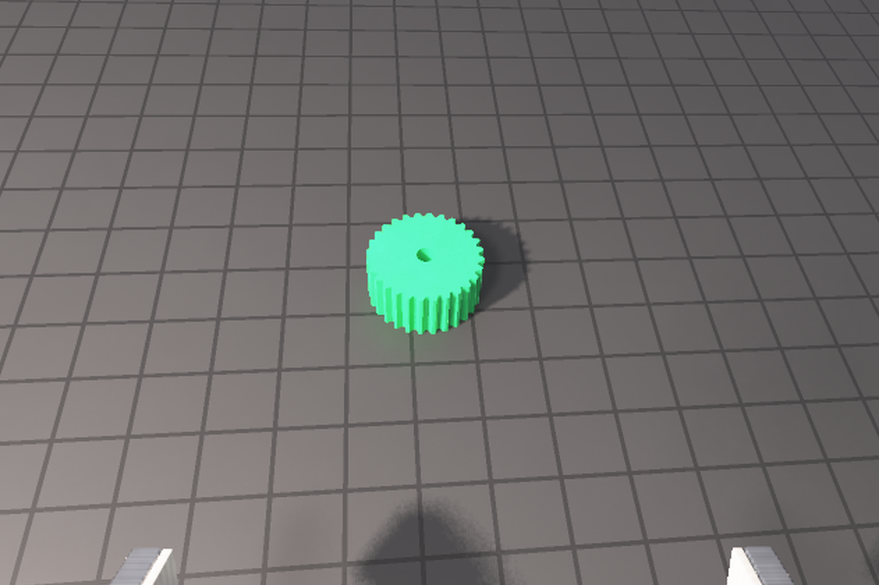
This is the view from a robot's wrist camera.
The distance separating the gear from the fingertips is 0.113 m.
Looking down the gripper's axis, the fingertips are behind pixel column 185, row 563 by 0.042 m.
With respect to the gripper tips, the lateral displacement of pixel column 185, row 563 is 0.072 m left.
